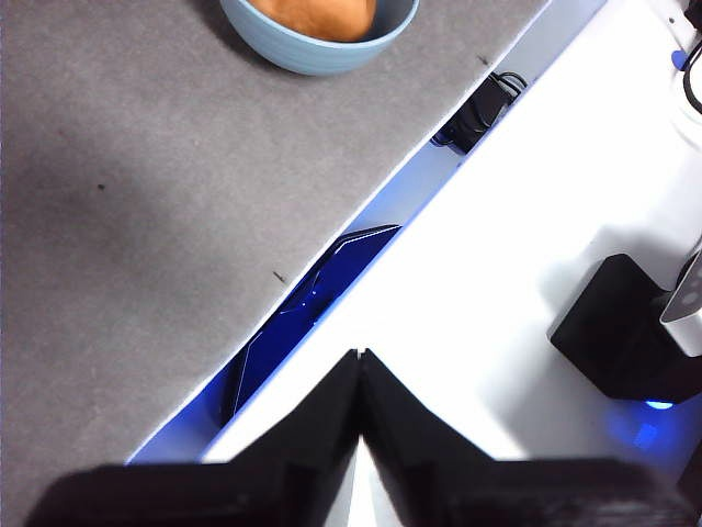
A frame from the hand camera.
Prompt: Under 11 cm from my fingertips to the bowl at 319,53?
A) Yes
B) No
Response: B

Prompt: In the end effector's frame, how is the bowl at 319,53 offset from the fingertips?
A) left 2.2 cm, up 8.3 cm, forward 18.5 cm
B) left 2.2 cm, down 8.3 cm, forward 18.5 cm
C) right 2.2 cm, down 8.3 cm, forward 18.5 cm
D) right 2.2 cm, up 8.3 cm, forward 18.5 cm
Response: A

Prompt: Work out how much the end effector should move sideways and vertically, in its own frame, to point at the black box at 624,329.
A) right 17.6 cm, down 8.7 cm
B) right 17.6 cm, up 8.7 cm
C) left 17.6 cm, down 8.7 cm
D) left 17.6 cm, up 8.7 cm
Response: A

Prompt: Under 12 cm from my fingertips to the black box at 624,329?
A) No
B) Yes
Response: A

